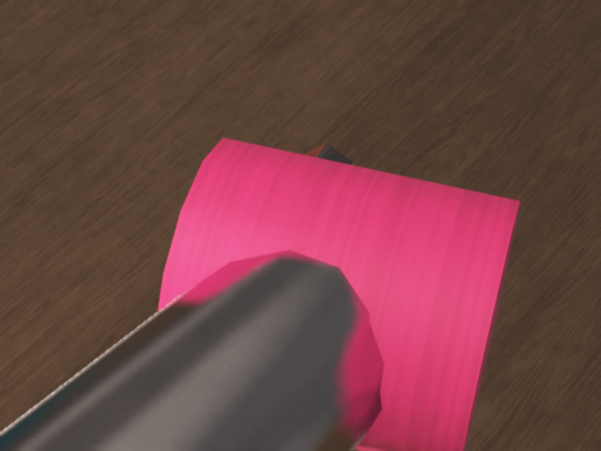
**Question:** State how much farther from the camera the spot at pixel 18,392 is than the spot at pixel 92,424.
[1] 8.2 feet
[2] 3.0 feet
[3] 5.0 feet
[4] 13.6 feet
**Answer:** [3] 5.0 feet

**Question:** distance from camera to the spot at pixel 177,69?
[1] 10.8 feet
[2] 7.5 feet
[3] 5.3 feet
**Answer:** [2] 7.5 feet

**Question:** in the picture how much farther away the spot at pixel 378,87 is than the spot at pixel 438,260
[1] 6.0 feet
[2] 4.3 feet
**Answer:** [1] 6.0 feet

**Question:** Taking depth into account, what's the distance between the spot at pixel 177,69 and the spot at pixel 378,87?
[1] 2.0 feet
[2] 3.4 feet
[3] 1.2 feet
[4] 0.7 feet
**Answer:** [3] 1.2 feet

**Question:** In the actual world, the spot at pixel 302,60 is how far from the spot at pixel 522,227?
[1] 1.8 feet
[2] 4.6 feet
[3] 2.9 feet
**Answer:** [1] 1.8 feet

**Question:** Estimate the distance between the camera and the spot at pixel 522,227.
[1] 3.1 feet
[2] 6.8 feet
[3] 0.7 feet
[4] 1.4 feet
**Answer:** [2] 6.8 feet

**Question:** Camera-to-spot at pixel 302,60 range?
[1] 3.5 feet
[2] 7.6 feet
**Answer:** [2] 7.6 feet

